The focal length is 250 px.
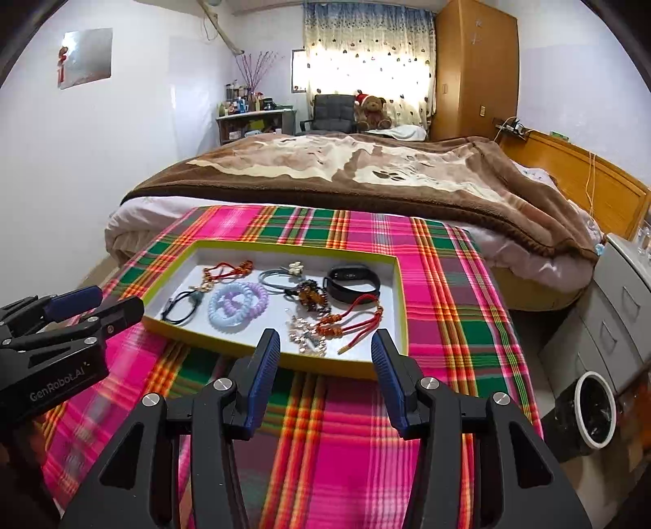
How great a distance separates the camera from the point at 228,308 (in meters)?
0.256

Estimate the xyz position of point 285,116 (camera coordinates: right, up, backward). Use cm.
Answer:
(-37.7, 154.7, -211.9)

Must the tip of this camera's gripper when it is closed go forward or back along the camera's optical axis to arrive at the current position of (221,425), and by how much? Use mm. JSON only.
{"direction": "back", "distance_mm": 72}

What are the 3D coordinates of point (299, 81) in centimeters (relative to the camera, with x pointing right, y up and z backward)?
(-26.1, 203.5, -208.4)

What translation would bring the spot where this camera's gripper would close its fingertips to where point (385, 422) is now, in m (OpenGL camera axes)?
(0.048, -0.082, -0.041)

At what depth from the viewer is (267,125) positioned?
7.324ft

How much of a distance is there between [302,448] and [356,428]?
0.144ft

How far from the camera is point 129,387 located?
0.173m

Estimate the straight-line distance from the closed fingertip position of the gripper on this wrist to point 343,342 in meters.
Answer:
0.109

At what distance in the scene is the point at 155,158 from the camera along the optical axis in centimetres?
137.5

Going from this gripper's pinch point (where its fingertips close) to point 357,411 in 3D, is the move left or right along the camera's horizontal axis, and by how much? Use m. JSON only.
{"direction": "right", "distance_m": 0.026}

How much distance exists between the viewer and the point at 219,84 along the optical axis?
6.116 feet

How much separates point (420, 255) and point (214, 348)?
0.972ft

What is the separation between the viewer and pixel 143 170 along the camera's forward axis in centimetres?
128.3

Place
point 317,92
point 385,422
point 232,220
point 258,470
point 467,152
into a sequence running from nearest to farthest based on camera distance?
point 258,470
point 385,422
point 232,220
point 467,152
point 317,92

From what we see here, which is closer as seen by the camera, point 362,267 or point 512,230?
point 362,267

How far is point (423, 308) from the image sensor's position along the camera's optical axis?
0.879 feet

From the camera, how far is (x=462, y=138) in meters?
1.484

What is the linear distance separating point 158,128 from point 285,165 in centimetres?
127.4

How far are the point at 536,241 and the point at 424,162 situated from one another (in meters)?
0.810

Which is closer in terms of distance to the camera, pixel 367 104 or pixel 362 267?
pixel 362 267

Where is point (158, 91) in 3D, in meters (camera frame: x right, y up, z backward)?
(-1.200, 1.316, -1.143)

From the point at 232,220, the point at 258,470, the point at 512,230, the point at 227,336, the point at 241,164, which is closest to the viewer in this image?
the point at 258,470

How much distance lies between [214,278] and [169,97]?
197.1cm

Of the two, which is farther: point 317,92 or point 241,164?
point 317,92

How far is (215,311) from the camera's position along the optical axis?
0.851 feet

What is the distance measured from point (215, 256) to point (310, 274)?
14.0 cm
